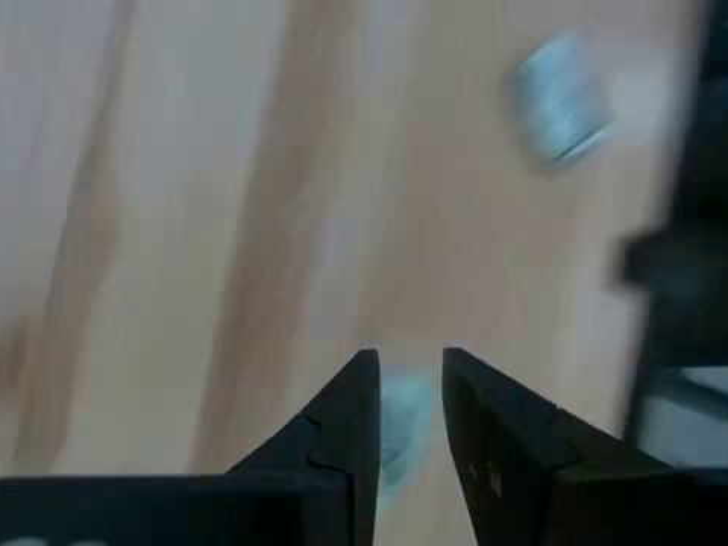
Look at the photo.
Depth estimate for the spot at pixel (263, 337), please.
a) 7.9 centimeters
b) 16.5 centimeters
b)
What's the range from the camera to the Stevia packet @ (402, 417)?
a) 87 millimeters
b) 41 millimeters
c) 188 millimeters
c)
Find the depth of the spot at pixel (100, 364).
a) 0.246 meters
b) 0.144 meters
b)
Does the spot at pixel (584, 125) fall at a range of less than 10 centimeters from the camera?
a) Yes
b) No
b)
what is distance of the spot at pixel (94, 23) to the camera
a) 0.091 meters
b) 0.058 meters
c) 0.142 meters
c)
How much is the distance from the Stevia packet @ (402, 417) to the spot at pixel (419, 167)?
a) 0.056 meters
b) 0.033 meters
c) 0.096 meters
c)
